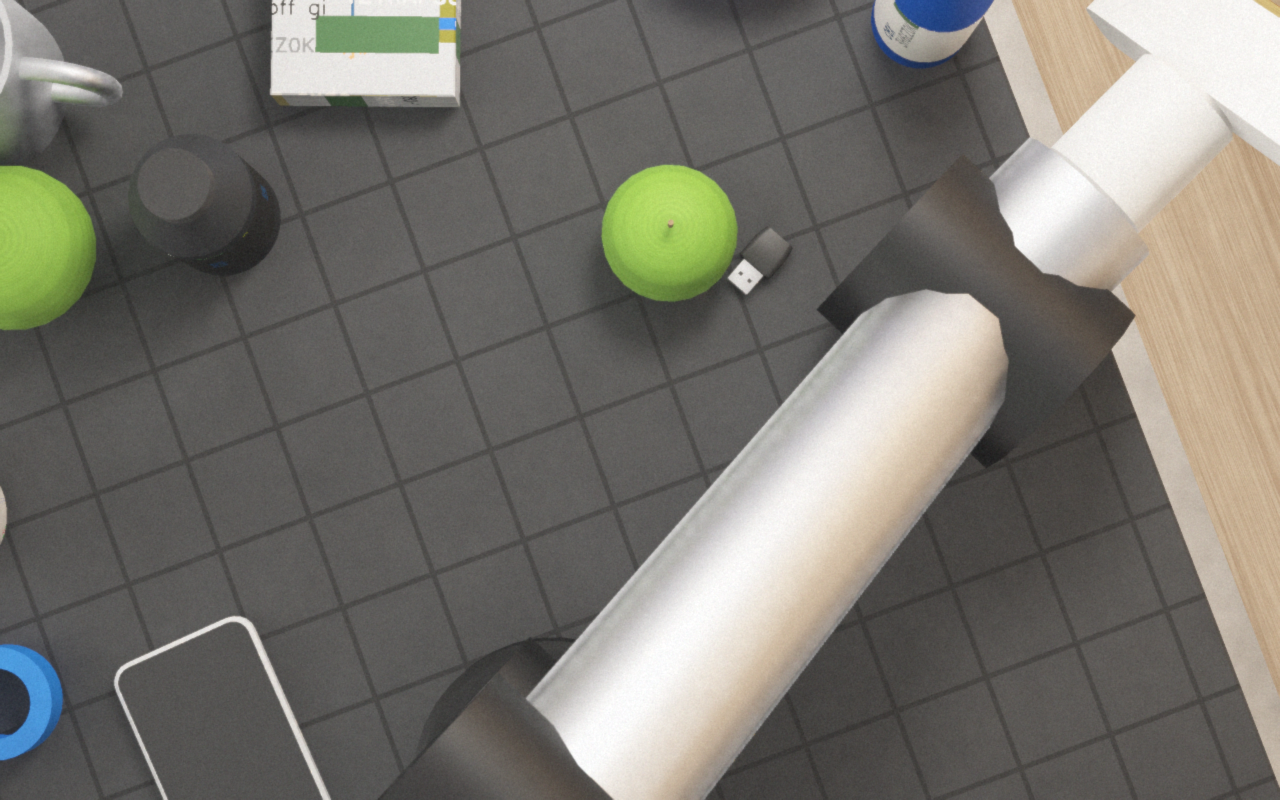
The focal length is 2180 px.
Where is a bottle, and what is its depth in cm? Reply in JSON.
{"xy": [204, 205], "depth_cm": 91.1}
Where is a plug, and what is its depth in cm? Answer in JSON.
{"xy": [760, 259], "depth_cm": 100.9}
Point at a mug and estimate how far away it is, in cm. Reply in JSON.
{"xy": [33, 89], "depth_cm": 96.6}
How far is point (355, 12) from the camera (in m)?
0.994
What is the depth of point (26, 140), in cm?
99.1
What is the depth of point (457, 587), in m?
1.009
